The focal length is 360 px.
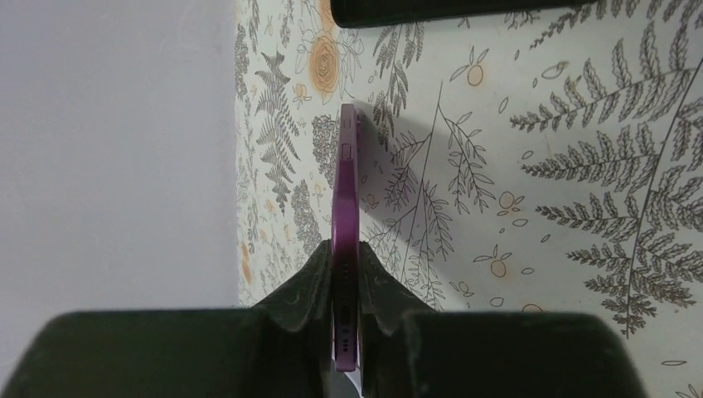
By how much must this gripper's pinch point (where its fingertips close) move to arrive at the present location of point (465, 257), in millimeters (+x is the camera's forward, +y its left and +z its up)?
(32, -59, -9)

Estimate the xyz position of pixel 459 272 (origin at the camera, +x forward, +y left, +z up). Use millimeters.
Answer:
(187, -56, -37)

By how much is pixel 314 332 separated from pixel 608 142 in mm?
114

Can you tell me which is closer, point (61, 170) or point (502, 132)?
point (502, 132)

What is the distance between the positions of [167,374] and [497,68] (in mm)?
154

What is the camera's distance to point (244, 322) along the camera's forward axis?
38 mm

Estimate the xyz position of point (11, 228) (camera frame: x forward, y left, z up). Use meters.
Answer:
(0.384, 0.372, -0.028)

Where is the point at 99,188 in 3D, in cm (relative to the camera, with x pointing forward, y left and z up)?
(41.2, 29.6, 1.7)

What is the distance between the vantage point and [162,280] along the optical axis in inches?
21.44

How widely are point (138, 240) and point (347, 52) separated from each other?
0.411 metres

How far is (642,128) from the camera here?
0.362ft

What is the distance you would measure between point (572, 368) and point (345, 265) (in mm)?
82

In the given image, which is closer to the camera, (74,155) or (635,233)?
(635,233)

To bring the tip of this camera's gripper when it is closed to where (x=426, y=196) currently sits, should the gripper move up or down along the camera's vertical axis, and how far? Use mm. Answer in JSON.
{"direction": "up", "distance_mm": 22}

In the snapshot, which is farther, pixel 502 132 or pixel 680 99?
pixel 502 132

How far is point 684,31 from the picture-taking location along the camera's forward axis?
9.9cm

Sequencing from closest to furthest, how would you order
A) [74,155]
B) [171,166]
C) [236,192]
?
[74,155], [171,166], [236,192]

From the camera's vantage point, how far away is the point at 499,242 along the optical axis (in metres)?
0.163

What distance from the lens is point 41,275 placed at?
432 mm

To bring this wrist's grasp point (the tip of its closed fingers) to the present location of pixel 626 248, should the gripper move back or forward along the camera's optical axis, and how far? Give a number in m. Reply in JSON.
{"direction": "back", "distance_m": 0.028}

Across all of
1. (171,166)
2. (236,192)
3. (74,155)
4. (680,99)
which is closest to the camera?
(680,99)

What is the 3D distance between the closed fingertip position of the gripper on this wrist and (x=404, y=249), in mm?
80

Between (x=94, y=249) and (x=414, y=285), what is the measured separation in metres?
0.435

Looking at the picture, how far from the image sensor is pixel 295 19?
10.49 inches

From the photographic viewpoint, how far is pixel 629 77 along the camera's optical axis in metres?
0.110

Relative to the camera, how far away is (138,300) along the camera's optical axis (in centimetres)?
54.1

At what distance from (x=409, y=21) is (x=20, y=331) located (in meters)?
0.600
